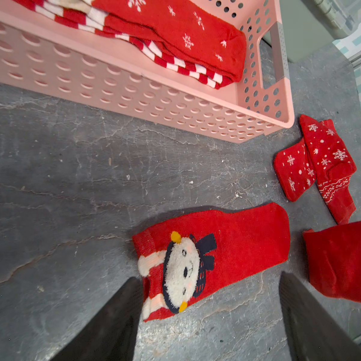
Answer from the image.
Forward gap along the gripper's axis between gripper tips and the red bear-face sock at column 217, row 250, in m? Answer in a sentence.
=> The red bear-face sock at column 217, row 250 lies ahead of the gripper tips, along the gripper axis, by 0.108 meters.
